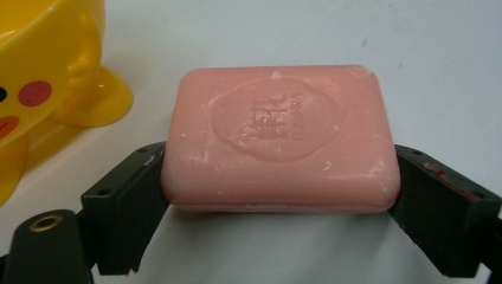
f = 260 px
### Suppose a toy car drives from the yellow bowl near (x=47, y=71) straight to the photo's left side. Does it have to cross the middle of the photo?
no

### To get the yellow bowl near (x=47, y=71) out of the picture by the longest sideways route, do I slide it right or left?
right

